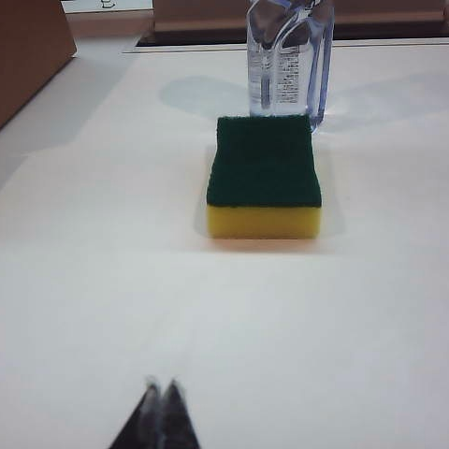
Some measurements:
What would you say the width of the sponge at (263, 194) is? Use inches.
2.6 inches.
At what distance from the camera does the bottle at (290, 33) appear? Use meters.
0.298 meters.
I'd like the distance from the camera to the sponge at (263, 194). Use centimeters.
25.9 centimeters.
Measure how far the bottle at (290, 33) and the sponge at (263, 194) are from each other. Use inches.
4.8 inches.
